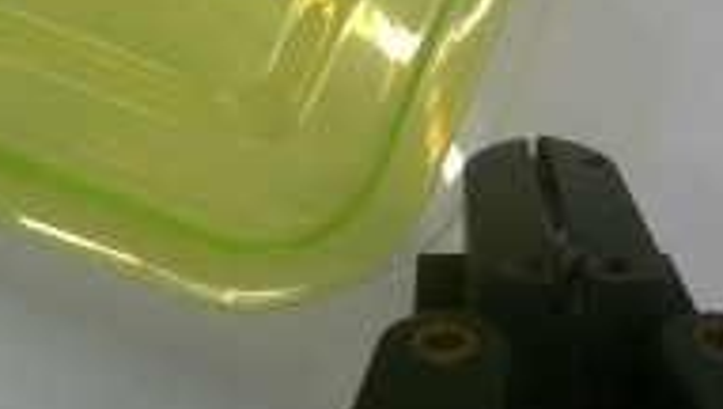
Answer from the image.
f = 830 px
Determine whether point (652, 327) is located at a distance greater than 13 centimetres from the camera. True or false? False
Measure point (164, 164) to point (652, 327), straight line. Use centimetres. No need to be exact. Reply in plain English. Around 10 centimetres, point to point.
From where this photo was taken, how far away is point (630, 145)? Use centimetres. No need to be exact. Reply in plain English. Estimated at 15 centimetres.
Give me the range from the camera to point (376, 183). Use centimetres. No need to be exact. Reply in plain English. Estimated at 15 centimetres.
